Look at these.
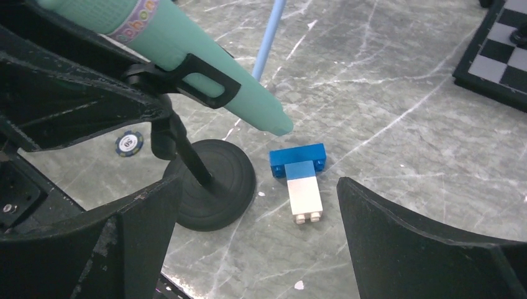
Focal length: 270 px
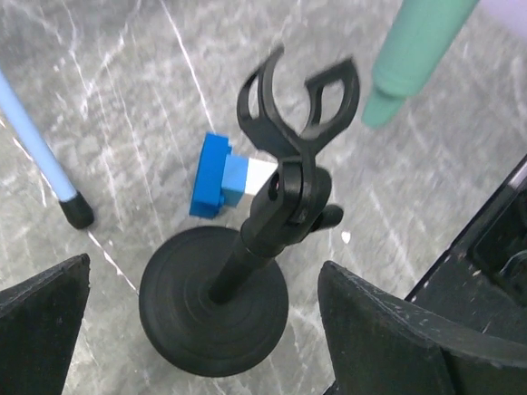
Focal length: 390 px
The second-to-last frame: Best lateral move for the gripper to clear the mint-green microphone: right.
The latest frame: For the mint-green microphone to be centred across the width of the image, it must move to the left.
